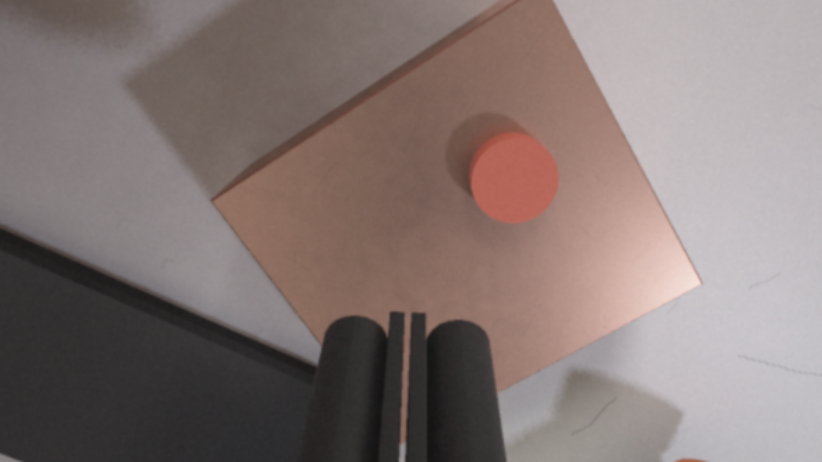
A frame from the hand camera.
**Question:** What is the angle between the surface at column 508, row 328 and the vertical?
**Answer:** about 90°

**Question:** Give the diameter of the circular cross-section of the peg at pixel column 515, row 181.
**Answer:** about 18 mm

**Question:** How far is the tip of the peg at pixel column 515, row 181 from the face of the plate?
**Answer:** about 6 mm

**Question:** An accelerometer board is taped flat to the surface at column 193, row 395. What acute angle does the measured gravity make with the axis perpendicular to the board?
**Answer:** about 0°

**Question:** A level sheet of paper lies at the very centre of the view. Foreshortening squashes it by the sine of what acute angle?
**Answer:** about 72°

